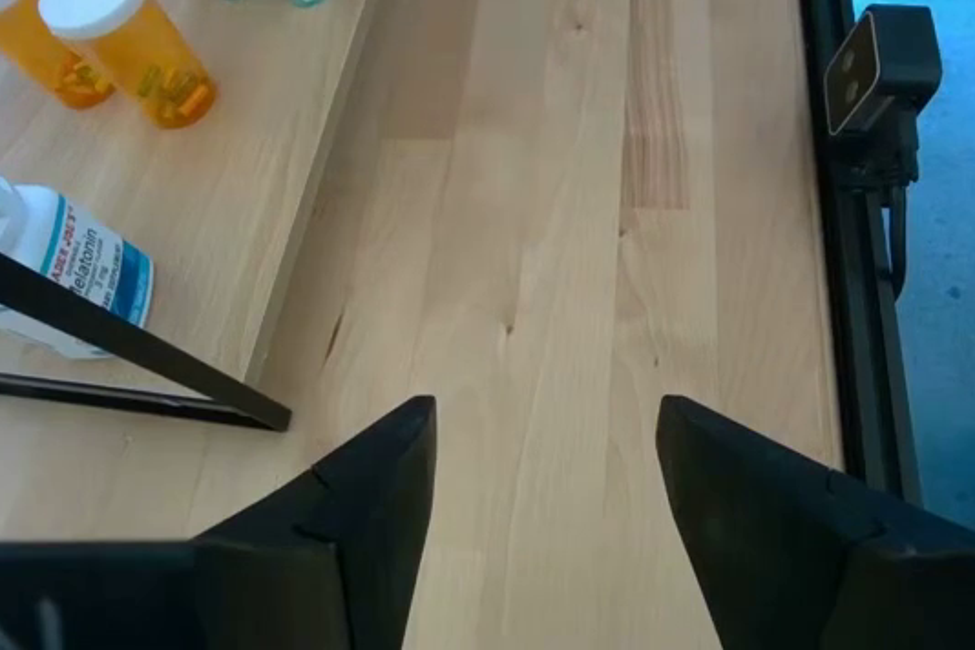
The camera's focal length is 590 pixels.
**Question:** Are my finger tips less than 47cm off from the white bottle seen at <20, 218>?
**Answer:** Yes.

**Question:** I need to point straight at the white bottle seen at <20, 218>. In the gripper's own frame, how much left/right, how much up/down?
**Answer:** Left: 17.4cm, up: 2.2cm.

